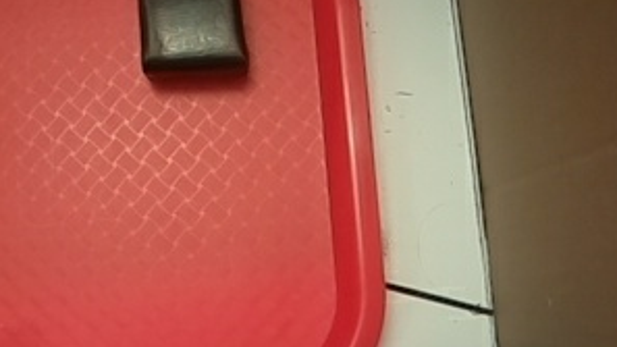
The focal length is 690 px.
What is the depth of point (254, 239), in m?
0.307
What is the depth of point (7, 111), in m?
0.311
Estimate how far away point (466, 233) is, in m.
0.308
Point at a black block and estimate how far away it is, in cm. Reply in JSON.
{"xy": [190, 9], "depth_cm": 30.2}
